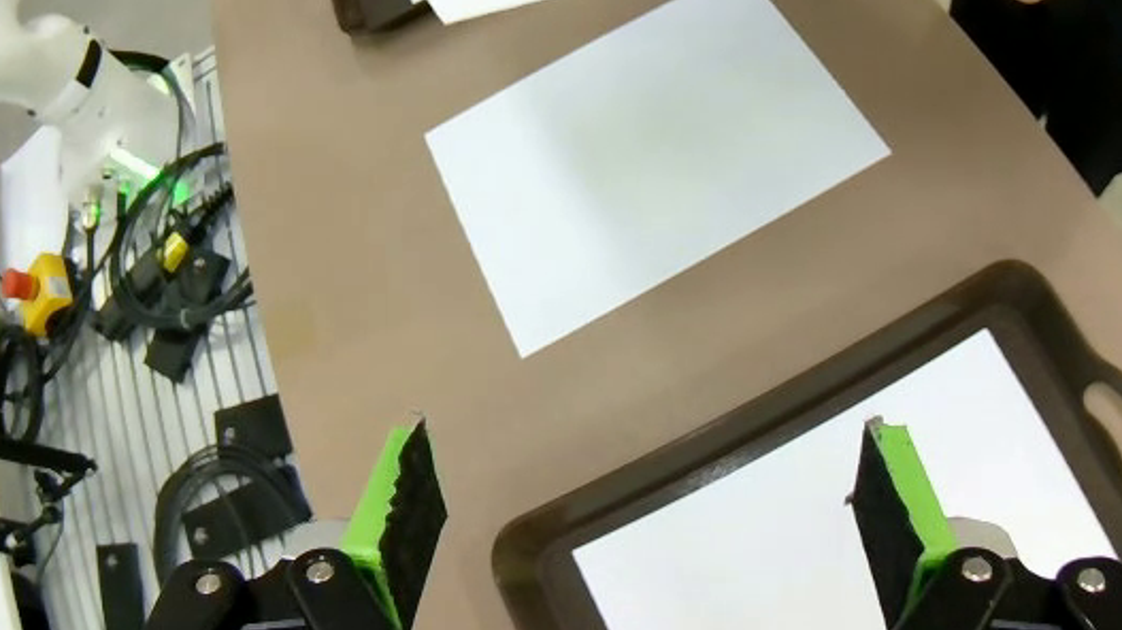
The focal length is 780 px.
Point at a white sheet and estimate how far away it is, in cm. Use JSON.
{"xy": [686, 128], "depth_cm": 49.8}
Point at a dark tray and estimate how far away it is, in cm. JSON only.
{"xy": [1008, 299], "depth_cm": 40.8}
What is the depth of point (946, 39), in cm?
47.8
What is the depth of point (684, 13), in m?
0.533
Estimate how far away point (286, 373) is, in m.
0.494
